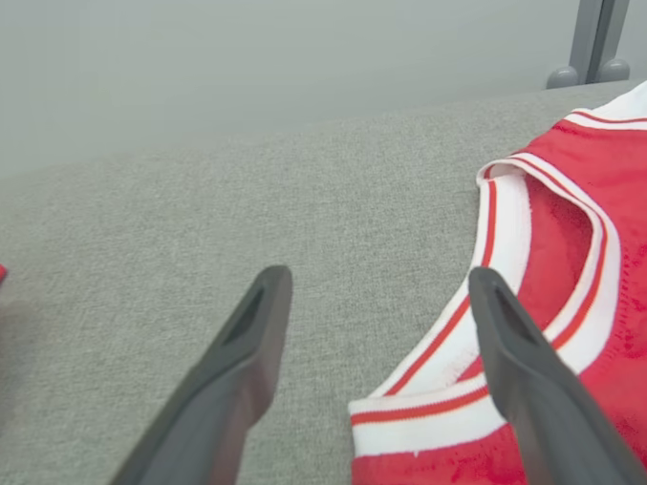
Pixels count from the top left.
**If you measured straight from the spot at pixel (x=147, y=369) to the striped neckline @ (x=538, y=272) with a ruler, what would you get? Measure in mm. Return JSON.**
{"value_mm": 163}

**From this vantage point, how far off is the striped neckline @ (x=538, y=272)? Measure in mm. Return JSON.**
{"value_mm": 183}

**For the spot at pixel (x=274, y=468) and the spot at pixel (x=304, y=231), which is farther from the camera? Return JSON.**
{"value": "spot at pixel (x=304, y=231)"}

